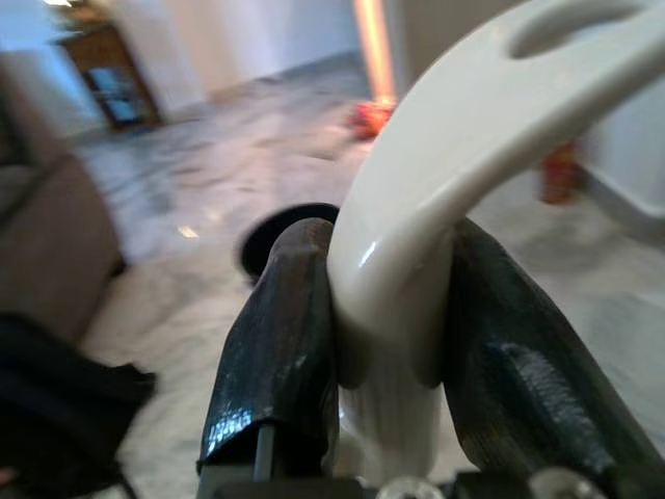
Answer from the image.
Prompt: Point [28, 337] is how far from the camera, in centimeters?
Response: 91.6

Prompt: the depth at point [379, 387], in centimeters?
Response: 7.4

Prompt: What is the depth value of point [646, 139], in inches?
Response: 36.8

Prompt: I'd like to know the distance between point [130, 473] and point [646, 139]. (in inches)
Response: 52.8

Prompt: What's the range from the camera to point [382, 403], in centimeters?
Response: 7.8

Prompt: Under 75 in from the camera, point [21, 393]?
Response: Yes

